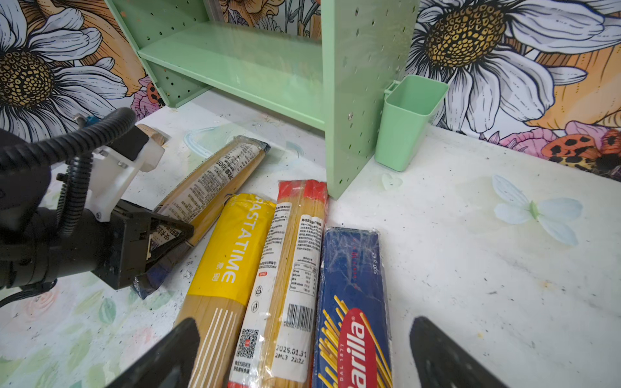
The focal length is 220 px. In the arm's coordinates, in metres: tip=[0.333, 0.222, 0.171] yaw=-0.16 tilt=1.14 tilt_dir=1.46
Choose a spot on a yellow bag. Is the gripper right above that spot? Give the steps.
Yellow bag: at (232, 256)
Spot straight below the gripper: (317, 359)
Offset right in the picture ≈ -0.099 m
Offset up in the picture ≈ 0.099 m
Picture right, in the arm's axes = (cos(yaw), sin(yaw)) = (cos(-0.16), sin(-0.16)) = (0.987, -0.159)
Picture up, in the arm's axes = (-sin(yaw), cos(yaw)) = (0.159, 0.987)
Move = offset right × picture right + offset up × picture up = -0.099 × (0.987, -0.159) + 0.099 × (0.159, 0.987) = (-0.082, 0.113) m
Target = tip + move = (0.333, 0.222) + (-0.082, 0.113) = (0.251, 0.335) m
Length of the move = √((-0.082)² + 0.113²) = 0.140 m
Lined up (within 0.02 m)? 0.140 ≥ 0.02, so no
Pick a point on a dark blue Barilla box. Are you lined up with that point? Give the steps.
Dark blue Barilla box: at (353, 295)
Spot straight below the gripper: (317, 359)
Offset right in the picture ≈ 0.039 m
Offset up in the picture ≈ 0.049 m
Picture right, in the arm's axes = (cos(yaw), sin(yaw)) = (cos(-0.16), sin(-0.16)) = (0.987, -0.159)
Picture up, in the arm's axes = (-sin(yaw), cos(yaw)) = (0.159, 0.987)
Move = offset right × picture right + offset up × picture up = 0.039 × (0.987, -0.159) + 0.049 × (0.159, 0.987) = (0.046, 0.042) m
Target = tip + move = (0.333, 0.222) + (0.046, 0.042) = (0.379, 0.264) m
Length of the move = √(0.046² + 0.042²) = 0.062 m
Lined up (within 0.02 m)? 0.062 ≥ 0.02, so no
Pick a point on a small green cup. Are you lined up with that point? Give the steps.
Small green cup: at (406, 123)
Spot straight below the gripper: (317, 359)
Offset right in the picture ≈ 0.133 m
Offset up in the picture ≈ 0.236 m
Picture right, in the arm's axes = (cos(yaw), sin(yaw)) = (cos(-0.16), sin(-0.16)) = (0.987, -0.159)
Picture up, in the arm's axes = (-sin(yaw), cos(yaw)) = (0.159, 0.987)
Move = offset right × picture right + offset up × picture up = 0.133 × (0.987, -0.159) + 0.236 × (0.159, 0.987) = (0.169, 0.212) m
Target = tip + move = (0.333, 0.222) + (0.169, 0.212) = (0.502, 0.434) m
Length of the move = √(0.169² + 0.212²) = 0.271 m
Lined up (within 0.02 m)? 0.271 ≥ 0.02, so no
